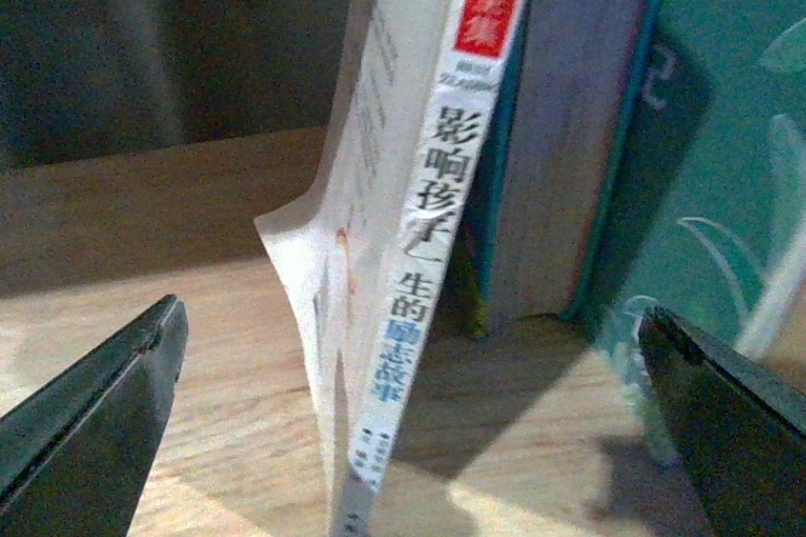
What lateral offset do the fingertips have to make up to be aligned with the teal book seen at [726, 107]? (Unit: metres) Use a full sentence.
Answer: The left/right displacement of the teal book seen at [726, 107] relative to the tool tip is 0.078 metres to the right.
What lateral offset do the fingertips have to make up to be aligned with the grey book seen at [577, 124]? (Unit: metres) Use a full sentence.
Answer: The left/right displacement of the grey book seen at [577, 124] relative to the tool tip is 0.057 metres to the right.
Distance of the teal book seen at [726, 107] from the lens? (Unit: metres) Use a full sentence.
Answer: The estimated depth of the teal book seen at [726, 107] from the camera is 0.134 metres.
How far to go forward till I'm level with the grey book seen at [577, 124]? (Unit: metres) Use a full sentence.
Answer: The gripper's remaining advance to be level with the grey book seen at [577, 124] is 0.083 metres.
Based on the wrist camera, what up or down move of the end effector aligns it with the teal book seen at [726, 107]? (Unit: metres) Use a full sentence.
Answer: The TCP, moving up or down in the tool frame to center on the teal book seen at [726, 107], needs to go 0.021 metres up.
